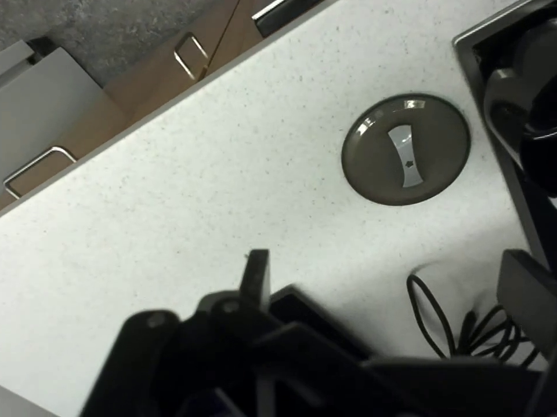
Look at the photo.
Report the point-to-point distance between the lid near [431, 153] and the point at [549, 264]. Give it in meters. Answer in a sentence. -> The distance from the lid near [431, 153] to the point at [549, 264] is 0.213 m.
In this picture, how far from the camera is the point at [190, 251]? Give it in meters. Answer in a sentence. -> The point at [190, 251] sits 0.456 m from the camera.
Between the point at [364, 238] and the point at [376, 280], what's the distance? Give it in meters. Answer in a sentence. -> The estimated distance from the point at [376, 280] to the point at [364, 238] is 0.065 m.
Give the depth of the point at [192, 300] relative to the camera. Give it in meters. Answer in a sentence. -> The estimated depth of the point at [192, 300] from the camera is 0.505 m.
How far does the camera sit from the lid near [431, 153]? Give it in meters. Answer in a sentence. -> The lid near [431, 153] lies at roughly 0.366 m from the camera.
